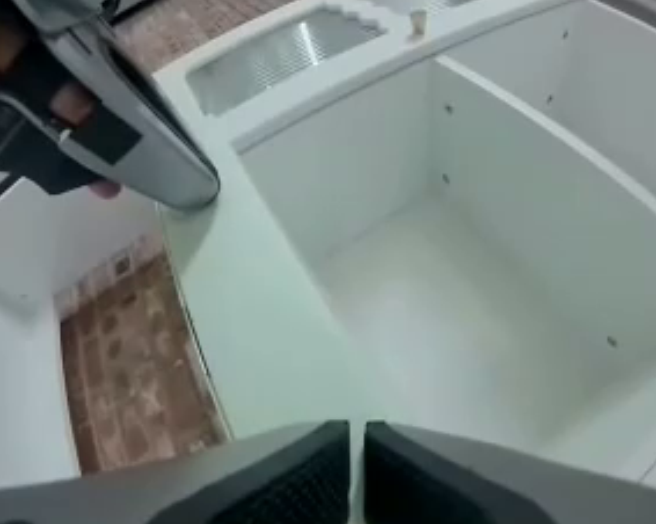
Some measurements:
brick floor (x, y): (142, 358)
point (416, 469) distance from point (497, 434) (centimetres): 37.0
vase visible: False
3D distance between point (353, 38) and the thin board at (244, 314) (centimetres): 40.3
